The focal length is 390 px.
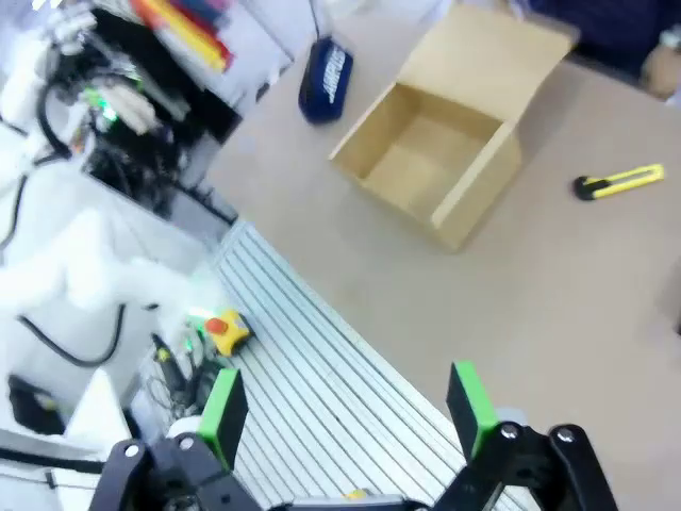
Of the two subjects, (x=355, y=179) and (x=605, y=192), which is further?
(x=355, y=179)

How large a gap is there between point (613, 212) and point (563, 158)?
11.4 centimetres

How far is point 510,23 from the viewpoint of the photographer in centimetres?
50.0

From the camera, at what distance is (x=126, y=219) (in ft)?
5.706

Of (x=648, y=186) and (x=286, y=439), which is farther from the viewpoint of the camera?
(x=286, y=439)

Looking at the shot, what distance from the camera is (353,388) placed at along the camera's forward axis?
0.695m

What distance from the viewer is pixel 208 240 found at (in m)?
2.342

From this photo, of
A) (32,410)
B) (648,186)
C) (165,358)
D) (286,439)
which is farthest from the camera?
(32,410)

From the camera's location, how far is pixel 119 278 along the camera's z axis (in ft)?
2.395

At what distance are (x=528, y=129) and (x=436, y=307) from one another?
32.0 cm

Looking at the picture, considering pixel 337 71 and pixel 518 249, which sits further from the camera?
pixel 337 71

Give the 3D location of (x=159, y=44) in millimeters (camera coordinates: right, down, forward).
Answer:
(-881, -1064, 1497)

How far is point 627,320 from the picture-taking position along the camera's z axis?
0.382 metres

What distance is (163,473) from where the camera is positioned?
85 mm

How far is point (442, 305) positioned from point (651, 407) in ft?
1.055

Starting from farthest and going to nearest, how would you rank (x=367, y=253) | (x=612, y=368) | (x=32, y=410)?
(x=32, y=410), (x=367, y=253), (x=612, y=368)

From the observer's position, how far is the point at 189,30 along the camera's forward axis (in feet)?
4.873

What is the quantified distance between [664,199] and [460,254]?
0.319m

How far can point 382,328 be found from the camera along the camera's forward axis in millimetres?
558

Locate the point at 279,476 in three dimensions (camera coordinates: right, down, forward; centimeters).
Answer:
(-12.7, 43.2, 69.8)

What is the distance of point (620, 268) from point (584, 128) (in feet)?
0.756

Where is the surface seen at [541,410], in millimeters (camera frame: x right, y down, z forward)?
(244, 178, 404)

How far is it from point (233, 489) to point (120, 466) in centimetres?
3.3
